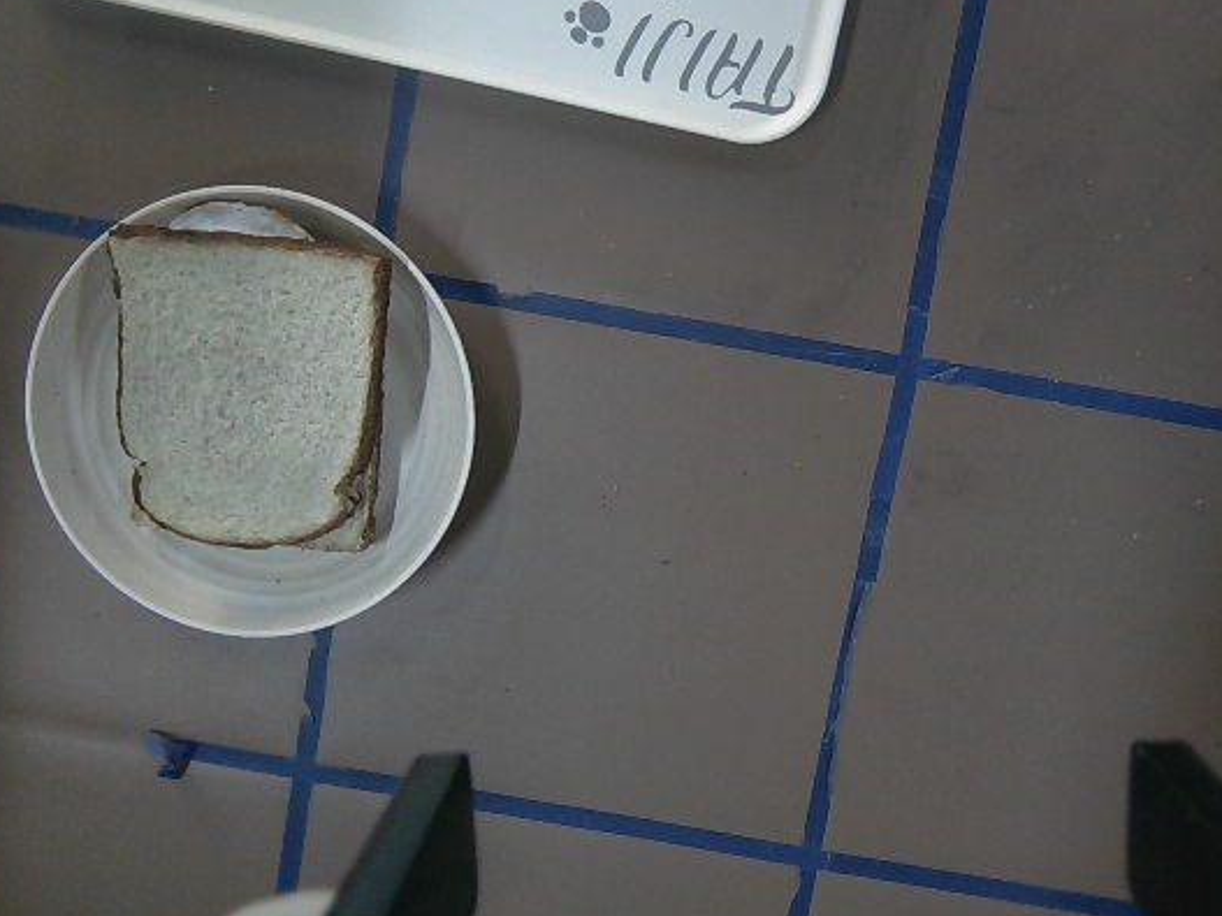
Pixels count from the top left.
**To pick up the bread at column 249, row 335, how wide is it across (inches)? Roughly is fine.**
Around 4in across.

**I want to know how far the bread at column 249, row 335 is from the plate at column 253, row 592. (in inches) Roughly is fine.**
Around 5in.

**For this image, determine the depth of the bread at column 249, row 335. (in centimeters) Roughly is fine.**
I'd estimate 45cm.

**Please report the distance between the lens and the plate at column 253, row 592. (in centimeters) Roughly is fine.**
Depth: 50cm.

